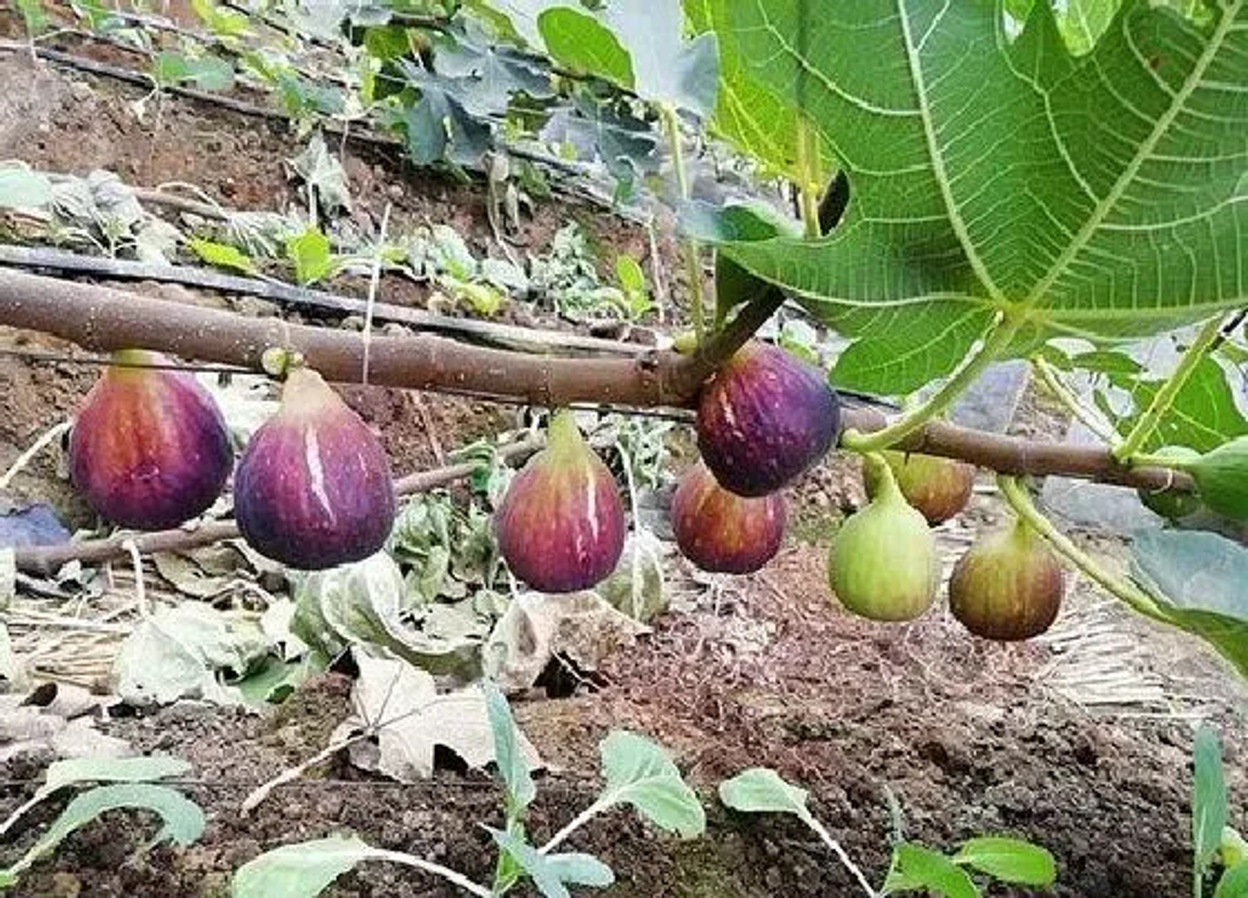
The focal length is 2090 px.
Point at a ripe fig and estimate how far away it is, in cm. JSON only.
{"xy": [313, 482], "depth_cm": 61.2}
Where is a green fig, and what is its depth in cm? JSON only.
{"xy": [885, 555], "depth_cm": 75.4}
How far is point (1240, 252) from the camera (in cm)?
54.0
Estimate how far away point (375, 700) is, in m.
0.83
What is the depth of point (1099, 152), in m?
0.52
